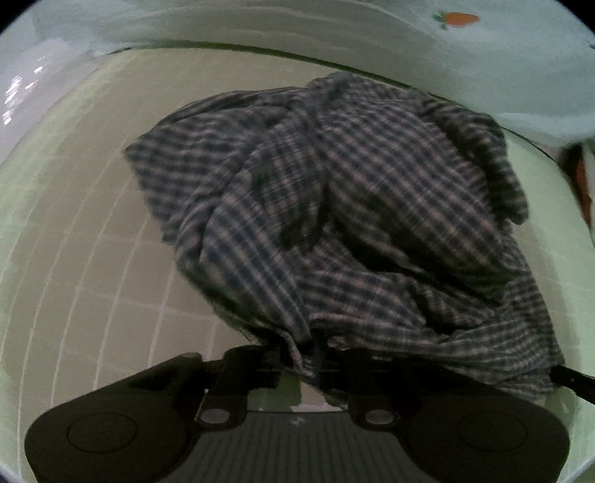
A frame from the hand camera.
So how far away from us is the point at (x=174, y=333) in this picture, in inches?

Approximately 6.2 inches.

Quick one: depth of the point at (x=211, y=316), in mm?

Approximately 167 millimeters.

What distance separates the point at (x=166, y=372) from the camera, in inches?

Approximately 3.1 inches.

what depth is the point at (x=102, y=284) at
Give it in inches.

Approximately 6.3 inches.

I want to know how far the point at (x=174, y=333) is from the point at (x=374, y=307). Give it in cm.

Approximately 12.0 centimeters.

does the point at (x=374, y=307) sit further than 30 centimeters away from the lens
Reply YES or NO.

NO.

